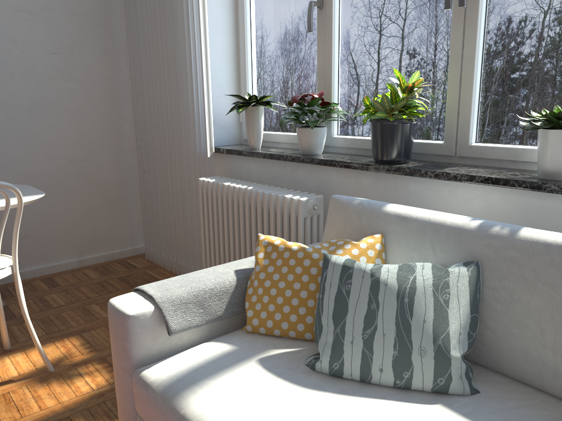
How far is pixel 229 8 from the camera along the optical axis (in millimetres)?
2914

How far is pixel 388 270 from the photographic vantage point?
136cm

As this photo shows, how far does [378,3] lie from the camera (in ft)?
7.26

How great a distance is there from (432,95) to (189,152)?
1.56 meters

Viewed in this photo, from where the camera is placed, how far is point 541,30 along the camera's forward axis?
172cm

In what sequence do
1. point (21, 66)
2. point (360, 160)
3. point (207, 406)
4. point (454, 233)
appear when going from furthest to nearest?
point (21, 66)
point (360, 160)
point (454, 233)
point (207, 406)

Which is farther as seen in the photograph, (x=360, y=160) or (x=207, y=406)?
(x=360, y=160)

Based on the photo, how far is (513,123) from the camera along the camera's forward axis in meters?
1.84

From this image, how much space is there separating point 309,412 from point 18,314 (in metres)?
2.33

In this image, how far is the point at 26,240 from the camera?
342 centimetres

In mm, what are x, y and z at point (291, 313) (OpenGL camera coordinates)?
(34, -298, -1529)

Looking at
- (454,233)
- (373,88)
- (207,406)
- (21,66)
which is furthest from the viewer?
(21,66)

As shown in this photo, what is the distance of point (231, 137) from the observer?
3083 mm

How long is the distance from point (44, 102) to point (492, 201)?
9.77ft

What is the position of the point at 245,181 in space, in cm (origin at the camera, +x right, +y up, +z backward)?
(-19, 20, -265)

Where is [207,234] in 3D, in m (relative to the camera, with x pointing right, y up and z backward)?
(-0.42, -0.09, -2.78)

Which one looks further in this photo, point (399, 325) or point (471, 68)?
point (471, 68)

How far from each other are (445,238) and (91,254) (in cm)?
301

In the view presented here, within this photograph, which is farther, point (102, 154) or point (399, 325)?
point (102, 154)

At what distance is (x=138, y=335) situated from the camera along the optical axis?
4.76 feet

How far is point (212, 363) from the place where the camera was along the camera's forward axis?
4.64 feet

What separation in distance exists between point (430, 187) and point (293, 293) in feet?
2.36

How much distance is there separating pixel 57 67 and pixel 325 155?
216 cm
